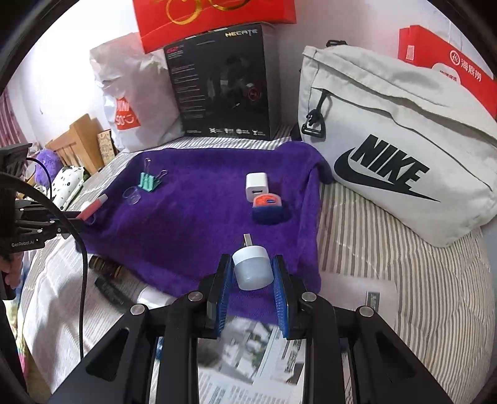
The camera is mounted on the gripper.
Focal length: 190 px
Reading the picture as a north-up map, is the white charger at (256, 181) further north than the white cylinder at (252, 264)? yes
Were the photo printed and hung upside down on a wall, which of the white charger or the white cylinder at (252, 264) would be seen nearer the floor? the white charger
